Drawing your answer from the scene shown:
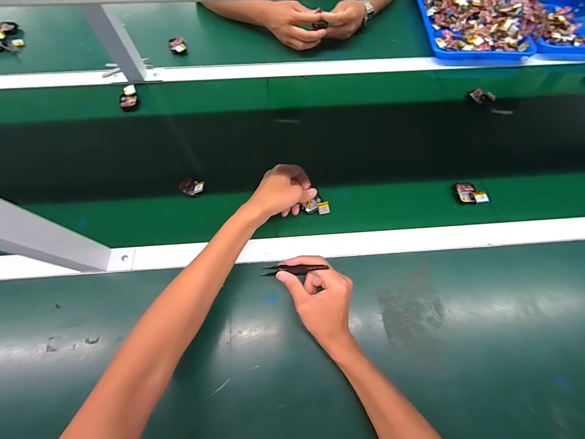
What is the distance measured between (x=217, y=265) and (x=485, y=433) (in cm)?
45.0

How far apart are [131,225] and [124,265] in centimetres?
6.9

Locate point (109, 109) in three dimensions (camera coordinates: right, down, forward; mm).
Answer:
(-440, -263, 625)

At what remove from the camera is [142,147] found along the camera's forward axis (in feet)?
2.06

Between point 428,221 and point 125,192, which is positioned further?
point 125,192

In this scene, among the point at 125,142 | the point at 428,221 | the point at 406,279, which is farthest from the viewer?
the point at 125,142

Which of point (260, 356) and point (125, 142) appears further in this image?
point (125, 142)

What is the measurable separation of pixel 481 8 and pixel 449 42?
0.510ft

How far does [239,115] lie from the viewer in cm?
82.7

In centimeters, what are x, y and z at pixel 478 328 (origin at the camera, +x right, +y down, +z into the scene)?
(29.2, 17.1, 40.6)

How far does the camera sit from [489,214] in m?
0.48

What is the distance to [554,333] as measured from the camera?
16.15 inches

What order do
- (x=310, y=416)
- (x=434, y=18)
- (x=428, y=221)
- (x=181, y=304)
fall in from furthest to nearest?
1. (x=434, y=18)
2. (x=428, y=221)
3. (x=310, y=416)
4. (x=181, y=304)

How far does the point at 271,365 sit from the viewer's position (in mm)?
383

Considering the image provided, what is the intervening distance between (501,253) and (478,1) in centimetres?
67.4

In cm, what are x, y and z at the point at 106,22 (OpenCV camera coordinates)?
(-34.6, -36.5, 48.3)

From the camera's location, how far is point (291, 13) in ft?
1.88

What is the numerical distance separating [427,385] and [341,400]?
133mm

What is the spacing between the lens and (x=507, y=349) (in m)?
0.40

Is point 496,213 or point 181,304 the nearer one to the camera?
point 181,304

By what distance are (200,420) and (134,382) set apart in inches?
5.81

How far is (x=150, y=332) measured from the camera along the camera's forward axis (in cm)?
27.6

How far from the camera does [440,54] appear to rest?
63.6 cm
